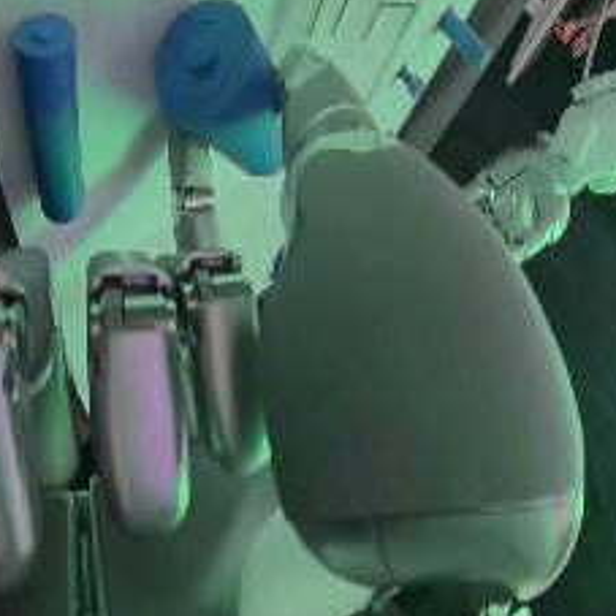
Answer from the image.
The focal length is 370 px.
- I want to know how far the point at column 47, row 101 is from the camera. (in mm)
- 65 millimeters.
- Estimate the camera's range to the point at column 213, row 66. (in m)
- 0.094 meters.
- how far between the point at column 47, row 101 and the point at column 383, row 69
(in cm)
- 21.9 centimeters.
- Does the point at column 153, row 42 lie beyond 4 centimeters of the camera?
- Yes.
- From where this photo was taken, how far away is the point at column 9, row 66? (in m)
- 0.061 meters.
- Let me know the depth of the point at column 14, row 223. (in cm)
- 9.6 centimeters.
